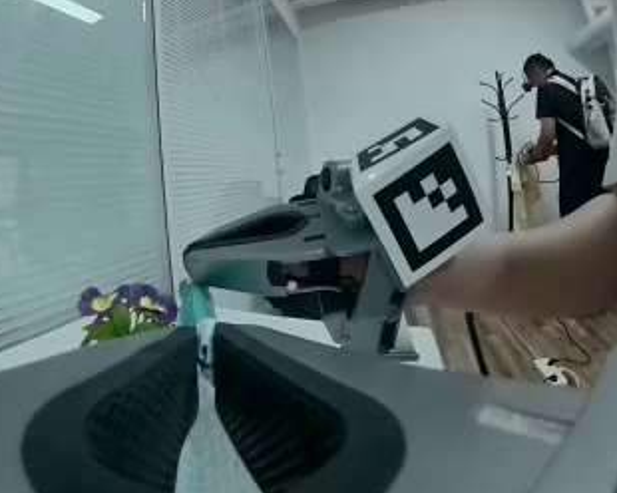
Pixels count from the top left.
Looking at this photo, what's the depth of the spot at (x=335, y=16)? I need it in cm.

252.8 centimeters.

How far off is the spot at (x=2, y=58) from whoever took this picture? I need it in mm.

251 millimeters.

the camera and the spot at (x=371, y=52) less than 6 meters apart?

Yes.

